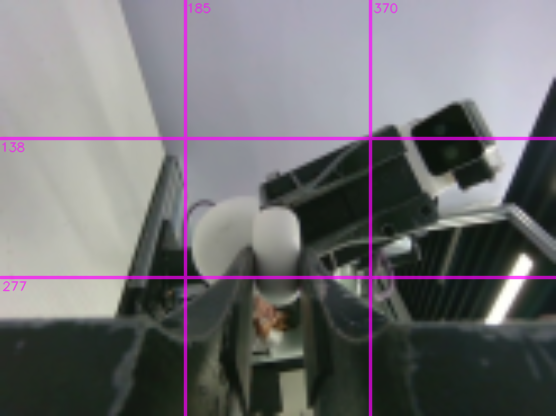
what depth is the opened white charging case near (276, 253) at Roughly 5.4 inches.
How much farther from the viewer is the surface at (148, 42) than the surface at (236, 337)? Roughly 21.6 inches.
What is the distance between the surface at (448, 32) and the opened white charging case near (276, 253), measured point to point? Roughly 29.7 inches.
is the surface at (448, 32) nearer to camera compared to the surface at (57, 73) Nope.
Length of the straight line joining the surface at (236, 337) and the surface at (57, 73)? Roughly 14.1 inches.
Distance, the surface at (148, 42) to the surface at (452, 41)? Roughly 24.1 inches.
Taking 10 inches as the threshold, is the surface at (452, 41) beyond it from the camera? Yep.
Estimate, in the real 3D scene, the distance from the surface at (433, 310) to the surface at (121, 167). Roughly 152.0 inches.
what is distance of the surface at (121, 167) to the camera Roughly 18.1 inches.
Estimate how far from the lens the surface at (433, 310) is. Roughly 143.5 inches.
